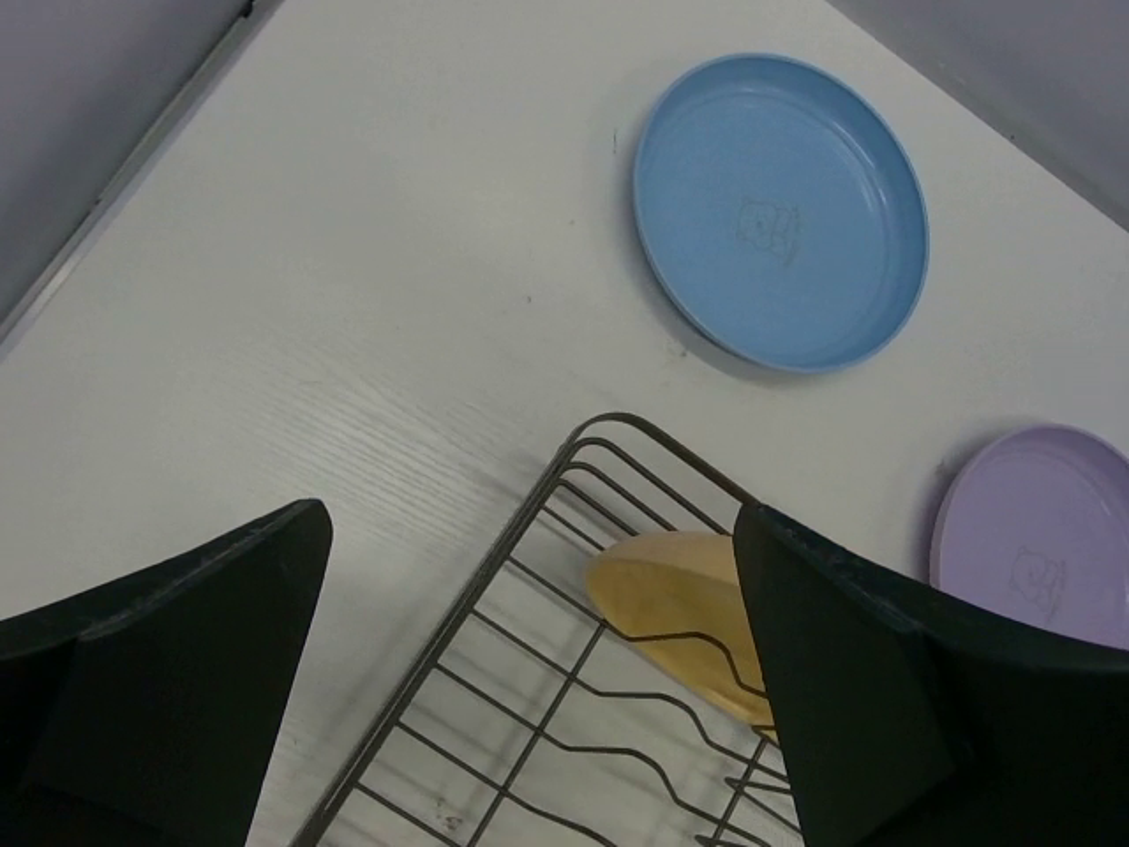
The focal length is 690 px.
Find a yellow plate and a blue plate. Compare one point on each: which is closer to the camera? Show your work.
Yellow plate: pixel (664, 565), depth: about 23.9 cm
Blue plate: pixel (782, 207), depth: about 43.0 cm
Depths: 23.9 < 43.0
Closer: yellow plate
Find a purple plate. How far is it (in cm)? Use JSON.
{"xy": [1032, 521], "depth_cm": 44.8}
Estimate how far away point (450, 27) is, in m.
0.39
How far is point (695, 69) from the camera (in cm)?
40.1
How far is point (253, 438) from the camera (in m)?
0.33
